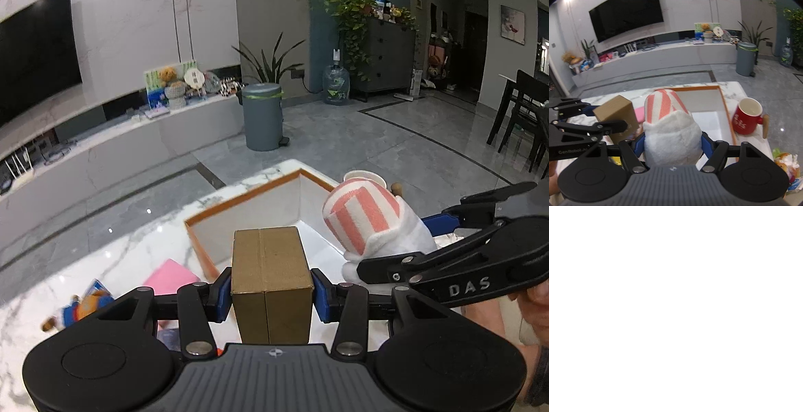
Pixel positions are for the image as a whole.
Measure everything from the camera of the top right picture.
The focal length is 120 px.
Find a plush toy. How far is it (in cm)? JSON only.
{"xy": [671, 131], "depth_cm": 10.9}
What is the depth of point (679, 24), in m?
1.456
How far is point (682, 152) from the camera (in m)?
0.106
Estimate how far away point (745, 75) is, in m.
1.268
